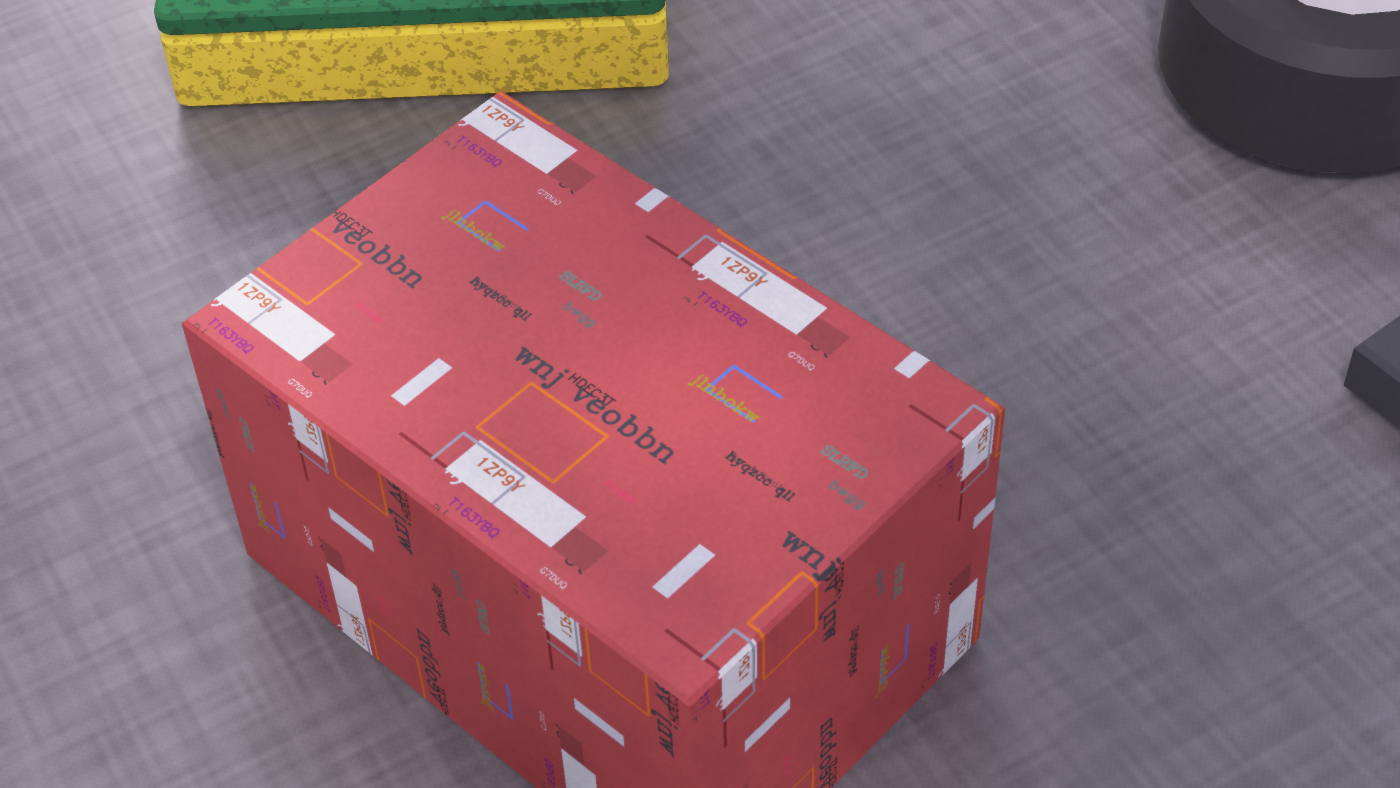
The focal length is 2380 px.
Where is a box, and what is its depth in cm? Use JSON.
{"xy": [600, 470], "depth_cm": 37.6}
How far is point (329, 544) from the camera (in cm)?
41.4
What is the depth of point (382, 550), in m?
0.40
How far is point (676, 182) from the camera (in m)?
0.51
